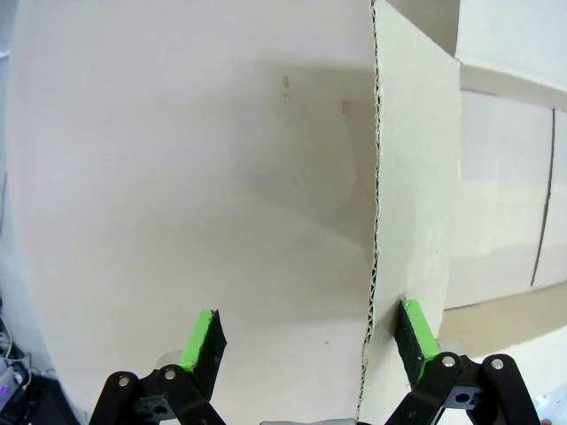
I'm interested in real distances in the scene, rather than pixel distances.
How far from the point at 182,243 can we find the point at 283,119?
0.151 m

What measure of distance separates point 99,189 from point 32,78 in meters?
0.156

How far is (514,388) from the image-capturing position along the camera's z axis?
6.9 cm

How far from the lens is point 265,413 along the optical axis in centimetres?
36.5

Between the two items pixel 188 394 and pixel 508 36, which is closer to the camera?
pixel 188 394

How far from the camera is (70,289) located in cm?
30.8

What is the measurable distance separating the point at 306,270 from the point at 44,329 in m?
0.351

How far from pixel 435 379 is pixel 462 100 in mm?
295

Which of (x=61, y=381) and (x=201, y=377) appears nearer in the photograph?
(x=201, y=377)

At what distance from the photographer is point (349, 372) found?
1.160 feet

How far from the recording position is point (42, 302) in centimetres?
31.2

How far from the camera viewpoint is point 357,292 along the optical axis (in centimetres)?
32.6

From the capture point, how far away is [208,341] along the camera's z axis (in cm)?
11.9

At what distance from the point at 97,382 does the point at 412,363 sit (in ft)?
1.370

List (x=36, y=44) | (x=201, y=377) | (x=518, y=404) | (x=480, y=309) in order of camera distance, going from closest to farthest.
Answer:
(x=518, y=404) → (x=201, y=377) → (x=36, y=44) → (x=480, y=309)

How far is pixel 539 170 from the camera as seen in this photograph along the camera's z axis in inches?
11.94

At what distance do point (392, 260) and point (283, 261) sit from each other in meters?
0.193

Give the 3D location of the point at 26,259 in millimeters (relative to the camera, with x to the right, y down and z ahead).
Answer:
(-310, 51, 297)

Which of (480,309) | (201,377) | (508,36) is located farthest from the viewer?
(480,309)

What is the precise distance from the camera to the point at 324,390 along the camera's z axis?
0.359 meters

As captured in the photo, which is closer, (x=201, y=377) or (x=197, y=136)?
(x=201, y=377)

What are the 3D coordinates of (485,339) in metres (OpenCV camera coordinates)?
(0.208, 0.126, 0.269)

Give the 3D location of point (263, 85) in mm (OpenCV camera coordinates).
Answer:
(-18, -118, 271)
